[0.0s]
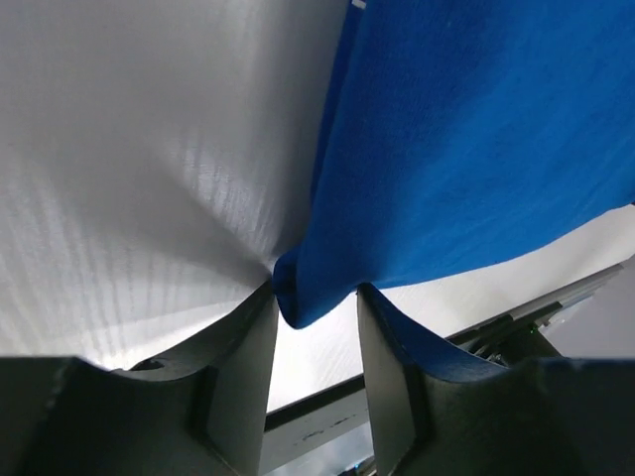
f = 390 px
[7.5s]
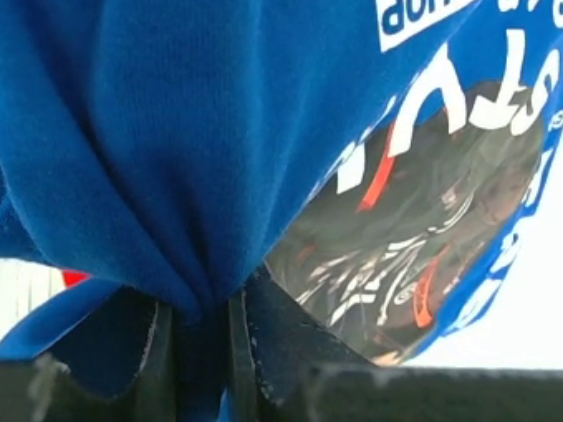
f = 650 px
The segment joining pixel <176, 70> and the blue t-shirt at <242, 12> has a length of 13 millimetres.
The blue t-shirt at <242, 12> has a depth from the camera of 94 millimetres.
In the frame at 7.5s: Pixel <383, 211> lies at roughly 185 millimetres from the camera.
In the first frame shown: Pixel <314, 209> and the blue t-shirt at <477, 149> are 59 millimetres apart.
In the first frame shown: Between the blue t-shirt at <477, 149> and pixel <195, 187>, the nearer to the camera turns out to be pixel <195, 187>.
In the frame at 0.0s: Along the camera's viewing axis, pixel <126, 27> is 66 millimetres out.
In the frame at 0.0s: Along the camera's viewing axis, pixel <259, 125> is 93 millimetres out.
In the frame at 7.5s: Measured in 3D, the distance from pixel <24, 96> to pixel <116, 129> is 15 millimetres.
